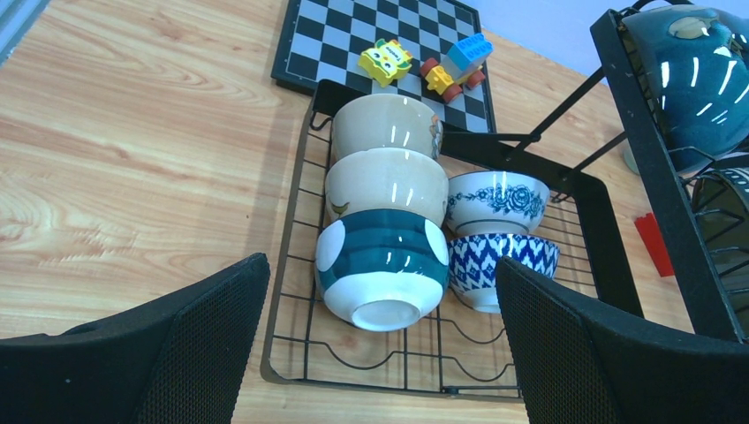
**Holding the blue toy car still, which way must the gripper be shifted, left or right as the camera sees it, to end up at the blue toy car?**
Right

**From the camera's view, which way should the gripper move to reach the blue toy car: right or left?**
Right

